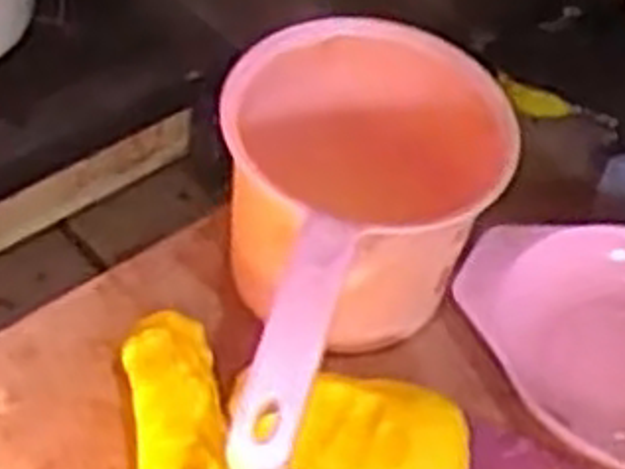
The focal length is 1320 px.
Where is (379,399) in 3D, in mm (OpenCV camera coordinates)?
(32, 78, 634)

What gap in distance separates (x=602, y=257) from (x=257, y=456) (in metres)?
0.284

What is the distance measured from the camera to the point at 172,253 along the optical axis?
28.52 inches

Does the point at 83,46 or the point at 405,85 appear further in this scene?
the point at 83,46

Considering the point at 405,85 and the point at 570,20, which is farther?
the point at 570,20

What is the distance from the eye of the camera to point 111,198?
1.027 meters

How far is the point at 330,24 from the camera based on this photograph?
2.203ft

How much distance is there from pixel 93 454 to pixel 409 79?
0.242 metres

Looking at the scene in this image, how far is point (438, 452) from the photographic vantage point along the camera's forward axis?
2.002ft

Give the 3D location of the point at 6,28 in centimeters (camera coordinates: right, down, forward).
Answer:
(-21.5, -14.5, 91.2)

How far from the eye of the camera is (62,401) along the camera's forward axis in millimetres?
648

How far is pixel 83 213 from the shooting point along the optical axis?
102.0 cm

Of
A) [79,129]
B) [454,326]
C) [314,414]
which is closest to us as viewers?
[314,414]

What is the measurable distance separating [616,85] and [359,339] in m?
0.287

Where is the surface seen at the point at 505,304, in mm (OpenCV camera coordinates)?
(100, 36, 694)

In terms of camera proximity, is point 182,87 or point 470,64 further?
point 182,87

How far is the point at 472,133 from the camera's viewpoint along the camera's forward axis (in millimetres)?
653

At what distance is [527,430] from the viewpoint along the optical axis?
686mm

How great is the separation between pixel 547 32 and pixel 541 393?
300 mm

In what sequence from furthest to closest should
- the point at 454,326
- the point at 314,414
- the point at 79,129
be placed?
the point at 79,129, the point at 454,326, the point at 314,414

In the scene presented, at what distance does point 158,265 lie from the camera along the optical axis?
0.716 metres

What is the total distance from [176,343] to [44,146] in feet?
0.867

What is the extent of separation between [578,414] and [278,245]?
19.1 cm
